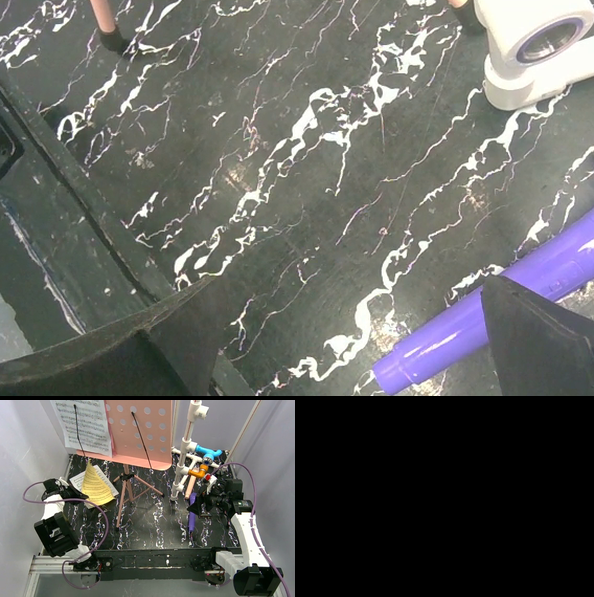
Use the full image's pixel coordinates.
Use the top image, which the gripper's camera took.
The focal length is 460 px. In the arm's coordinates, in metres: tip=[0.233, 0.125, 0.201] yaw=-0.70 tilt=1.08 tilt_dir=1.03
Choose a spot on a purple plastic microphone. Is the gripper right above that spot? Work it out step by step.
Purple plastic microphone: at (565, 258)
Going straight down, the gripper lands at: (428, 297)
Offset right in the picture ≈ 0.088 m
Offset up in the picture ≈ 0.021 m
Picture right, in the arm's axes = (cos(yaw), sin(yaw)) = (cos(-0.70), sin(-0.70)) = (0.765, -0.644)
Picture up, in the arm's axes = (-sin(yaw), cos(yaw)) = (0.644, 0.765)
Move = offset right × picture right + offset up × picture up = 0.088 × (0.765, -0.644) + 0.021 × (0.644, 0.765) = (0.081, -0.041) m
Target = tip + move = (0.233, 0.125) + (0.081, -0.041) = (0.314, 0.084) m
Length of the move = √(0.081² + (-0.041)²) = 0.091 m
Lined up (within 0.02 m)? 0.091 ≥ 0.02, so no
